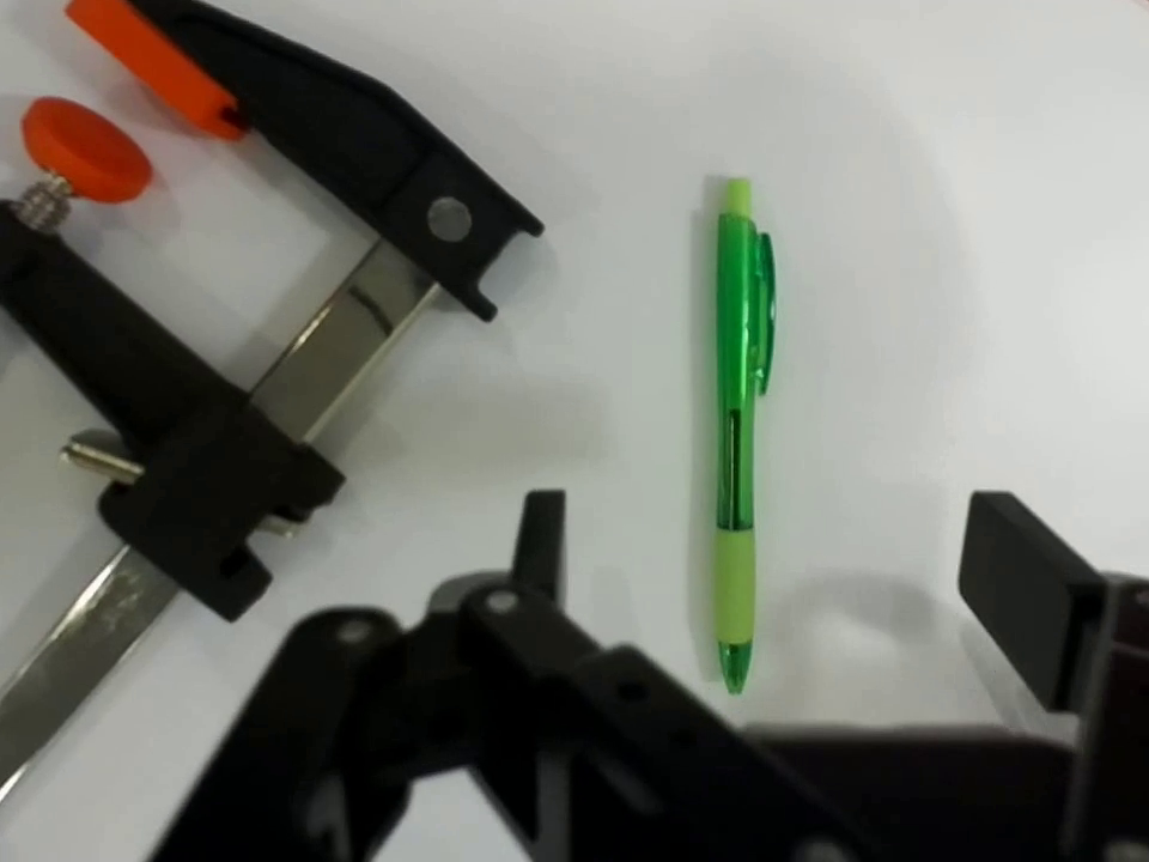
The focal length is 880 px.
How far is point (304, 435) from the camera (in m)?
0.200
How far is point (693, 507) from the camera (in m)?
0.232
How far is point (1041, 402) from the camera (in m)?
0.239
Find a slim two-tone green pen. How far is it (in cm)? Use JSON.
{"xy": [745, 253], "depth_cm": 21.4}
